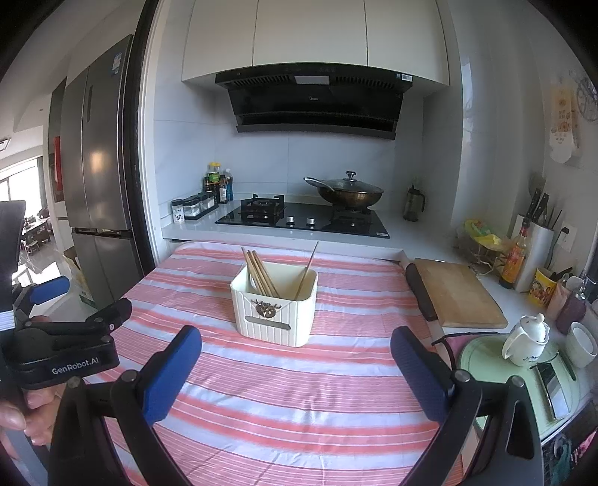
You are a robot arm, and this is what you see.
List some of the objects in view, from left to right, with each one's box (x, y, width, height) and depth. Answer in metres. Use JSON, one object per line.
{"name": "black range hood", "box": [215, 63, 197, 76], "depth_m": 0.914}
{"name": "black gas stove", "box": [216, 194, 173, 45], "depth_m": 1.091}
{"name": "white plastic basket", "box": [231, 262, 87, 85], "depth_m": 0.430}
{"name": "wooden cutting board", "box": [414, 259, 94, 70], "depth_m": 0.474}

